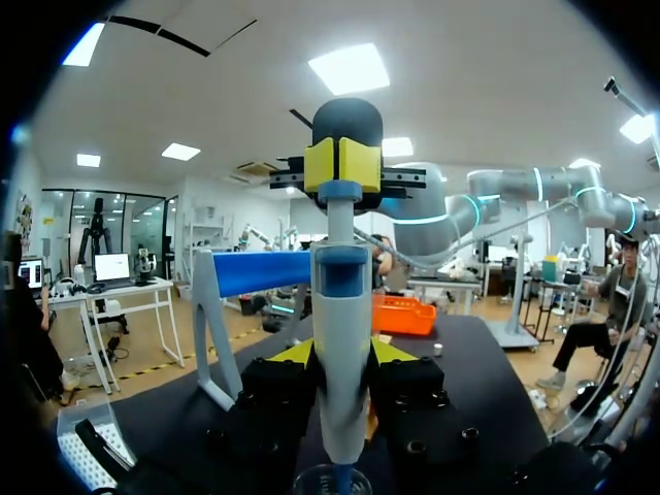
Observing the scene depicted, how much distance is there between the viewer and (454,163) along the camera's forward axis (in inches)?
132.43

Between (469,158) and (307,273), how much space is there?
386.8cm

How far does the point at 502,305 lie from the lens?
341.0cm

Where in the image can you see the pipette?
(339,352)

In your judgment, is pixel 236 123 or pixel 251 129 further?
pixel 251 129

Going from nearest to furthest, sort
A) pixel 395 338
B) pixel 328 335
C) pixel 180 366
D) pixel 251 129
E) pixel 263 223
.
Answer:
pixel 328 335
pixel 395 338
pixel 180 366
pixel 251 129
pixel 263 223

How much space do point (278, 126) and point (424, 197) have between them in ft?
9.358

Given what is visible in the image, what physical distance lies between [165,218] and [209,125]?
3.643 metres

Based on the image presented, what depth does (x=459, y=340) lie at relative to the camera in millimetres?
581

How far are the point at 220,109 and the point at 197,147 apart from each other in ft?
3.962

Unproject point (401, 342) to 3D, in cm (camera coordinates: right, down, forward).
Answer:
(18.0, 25.1, 60.0)

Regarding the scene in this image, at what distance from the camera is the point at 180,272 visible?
3.880 metres

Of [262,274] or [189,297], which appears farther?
[189,297]

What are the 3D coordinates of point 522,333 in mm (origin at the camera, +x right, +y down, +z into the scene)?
(2139, 889, 1808)

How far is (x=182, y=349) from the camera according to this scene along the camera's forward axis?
65.07 inches

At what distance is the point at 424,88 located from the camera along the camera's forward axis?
1.597 metres

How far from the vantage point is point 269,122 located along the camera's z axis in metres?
2.316

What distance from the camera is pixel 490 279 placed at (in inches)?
168.75
